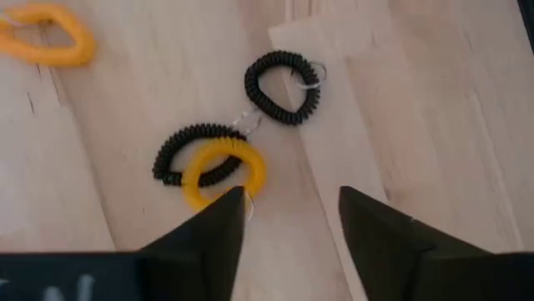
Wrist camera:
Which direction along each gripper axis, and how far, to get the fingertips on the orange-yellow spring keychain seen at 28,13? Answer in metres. 0.163 m left, 0.080 m up, 0.093 m forward.
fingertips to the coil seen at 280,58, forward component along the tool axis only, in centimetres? 9.9 cm.
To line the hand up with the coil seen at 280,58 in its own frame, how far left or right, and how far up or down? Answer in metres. 0.003 m left, 0.053 m up.
